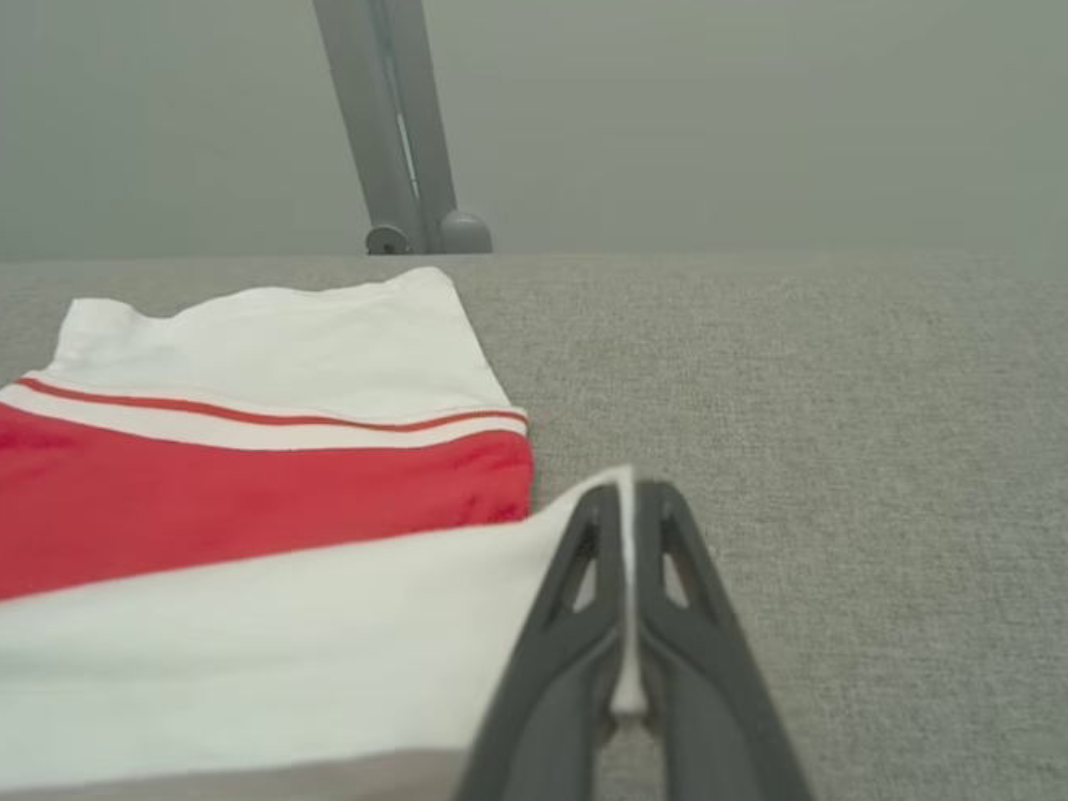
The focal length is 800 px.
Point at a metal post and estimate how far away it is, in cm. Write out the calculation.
Location: (376, 57)
Endpoints: (328, 71), (429, 47)
Apparent span = sqrt((429 - 328)^2 + (71 - 47)^2) = 104 px
Physical span ≈ 7.2 cm
Depth = focal length * physical span / apparent span = 800 * 7.2 / 104 = 55.4 cm
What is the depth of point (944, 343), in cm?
26.7
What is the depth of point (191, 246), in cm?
64.6
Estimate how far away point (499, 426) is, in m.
0.230
